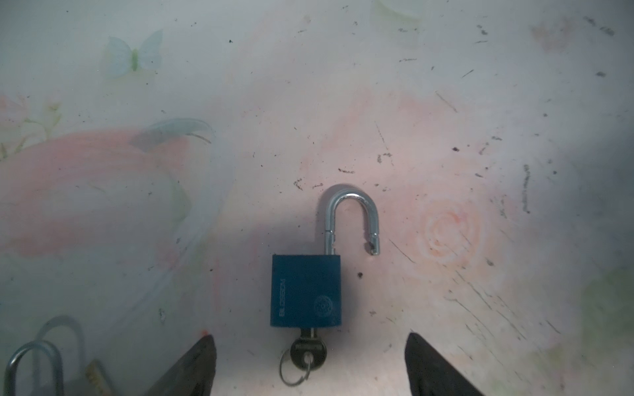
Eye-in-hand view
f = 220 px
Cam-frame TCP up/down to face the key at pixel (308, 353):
down
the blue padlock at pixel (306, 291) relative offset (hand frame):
0 inches to the right; 0 inches up; 1 inch forward
